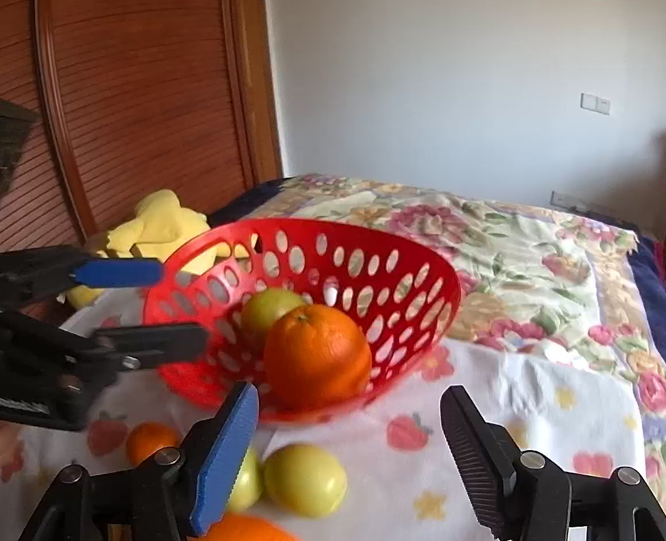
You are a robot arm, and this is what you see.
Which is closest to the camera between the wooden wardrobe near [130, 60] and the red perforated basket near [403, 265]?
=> red perforated basket
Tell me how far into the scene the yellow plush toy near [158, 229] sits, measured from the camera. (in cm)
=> 72.4
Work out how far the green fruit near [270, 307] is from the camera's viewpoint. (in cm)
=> 30.4
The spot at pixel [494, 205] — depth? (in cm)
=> 118.5
